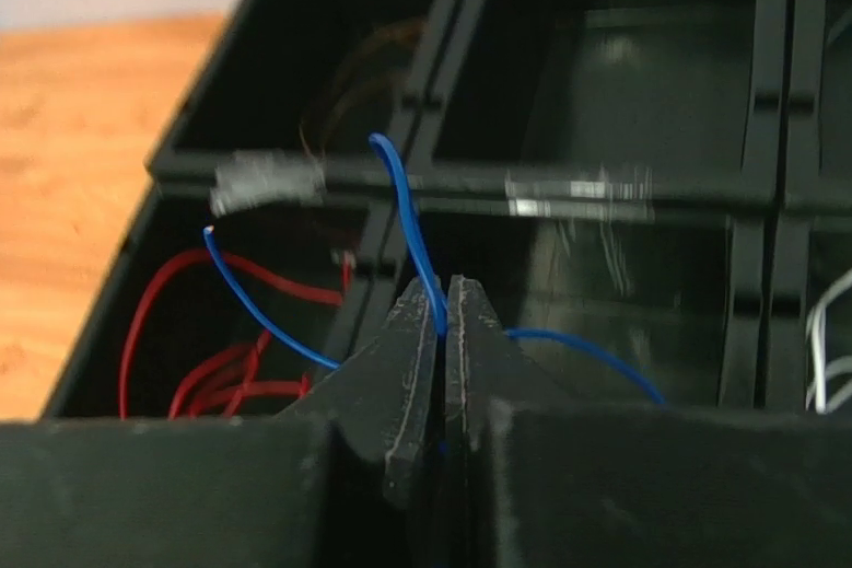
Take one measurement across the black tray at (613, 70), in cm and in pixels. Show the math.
Physical span ≈ 11.7 cm
Edges: (456, 25), (783, 45)
Span in the image = √((783 - 456)² + (45 - 25)²) = 328 px
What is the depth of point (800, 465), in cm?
3.3
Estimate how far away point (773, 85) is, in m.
0.214
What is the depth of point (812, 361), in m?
0.189
